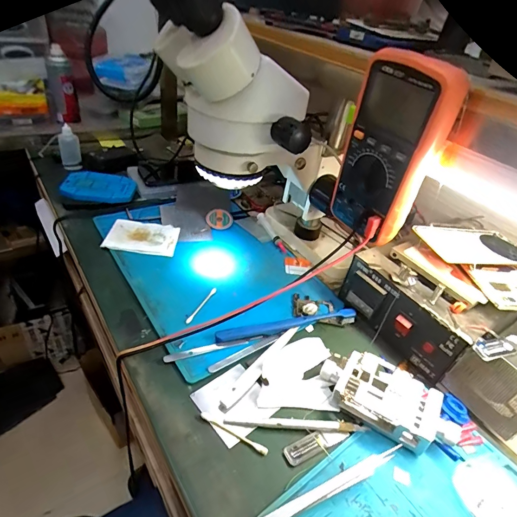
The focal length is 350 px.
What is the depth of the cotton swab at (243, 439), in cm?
33.8
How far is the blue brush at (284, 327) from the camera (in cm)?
44.1
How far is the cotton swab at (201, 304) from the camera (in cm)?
45.8
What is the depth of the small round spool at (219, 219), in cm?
61.5
